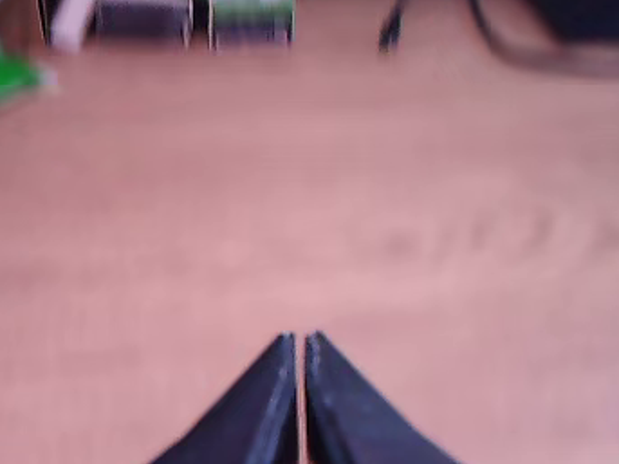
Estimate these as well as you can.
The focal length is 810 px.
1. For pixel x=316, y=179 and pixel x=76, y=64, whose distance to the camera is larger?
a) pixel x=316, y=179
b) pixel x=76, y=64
b
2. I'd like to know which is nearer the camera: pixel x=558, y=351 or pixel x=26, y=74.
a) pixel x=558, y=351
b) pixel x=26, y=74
a
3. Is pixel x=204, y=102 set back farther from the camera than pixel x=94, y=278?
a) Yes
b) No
a
